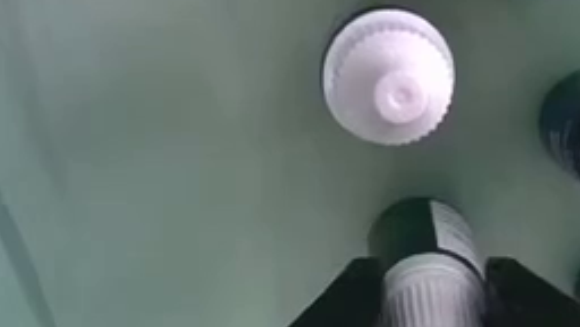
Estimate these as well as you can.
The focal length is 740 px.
1. distance from camera to the cap at (388, 76)?
It's roughly 87 mm from the lens.
2. need width of the cap at (388, 76)
That'd be about 17 mm.
